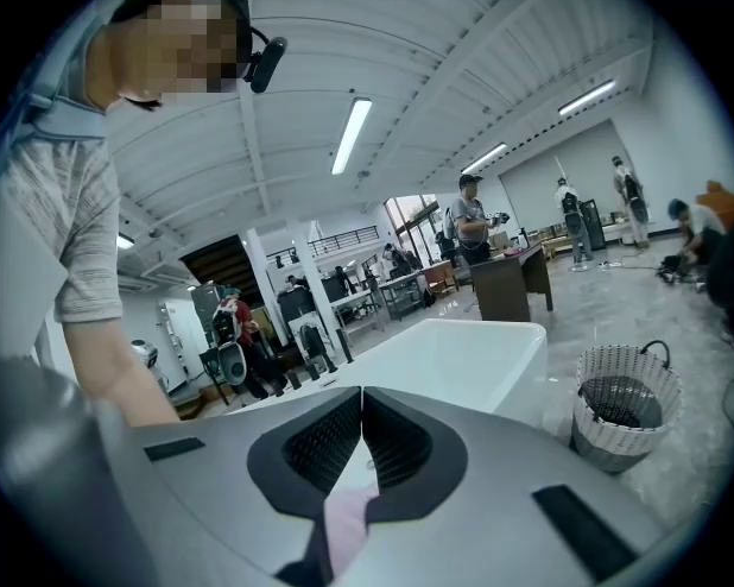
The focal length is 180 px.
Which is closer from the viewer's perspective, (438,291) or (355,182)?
(355,182)

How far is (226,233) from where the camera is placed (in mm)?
2461

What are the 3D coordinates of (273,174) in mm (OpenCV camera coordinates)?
(-1307, -1699, 2088)

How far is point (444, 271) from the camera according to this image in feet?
12.79

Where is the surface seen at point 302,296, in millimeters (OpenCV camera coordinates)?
(-1173, 52, 3121)

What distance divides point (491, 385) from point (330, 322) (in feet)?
8.63

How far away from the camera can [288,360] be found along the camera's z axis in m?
2.71

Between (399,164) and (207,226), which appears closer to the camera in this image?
(207,226)

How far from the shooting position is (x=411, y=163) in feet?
10.11

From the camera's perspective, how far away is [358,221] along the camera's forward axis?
181.07 inches

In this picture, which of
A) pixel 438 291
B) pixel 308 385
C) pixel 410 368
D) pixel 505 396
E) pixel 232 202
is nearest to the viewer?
pixel 505 396

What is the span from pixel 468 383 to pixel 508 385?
48.8 cm

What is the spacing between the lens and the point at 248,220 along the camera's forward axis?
8.431 ft

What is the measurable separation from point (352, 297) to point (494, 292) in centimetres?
217.2

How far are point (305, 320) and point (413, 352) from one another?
1916 mm

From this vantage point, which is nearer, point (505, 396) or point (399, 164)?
point (505, 396)

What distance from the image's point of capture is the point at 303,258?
2.98 m

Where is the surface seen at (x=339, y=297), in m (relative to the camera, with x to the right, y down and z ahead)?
(-0.529, 0.079, 3.347)

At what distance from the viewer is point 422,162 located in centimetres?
312.4

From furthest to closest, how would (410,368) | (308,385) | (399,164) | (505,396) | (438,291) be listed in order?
(438,291) → (399,164) → (410,368) → (308,385) → (505,396)

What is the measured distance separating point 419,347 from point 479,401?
434 millimetres

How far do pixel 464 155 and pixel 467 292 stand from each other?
297.8 cm

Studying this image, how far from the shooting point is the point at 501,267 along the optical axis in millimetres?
1227
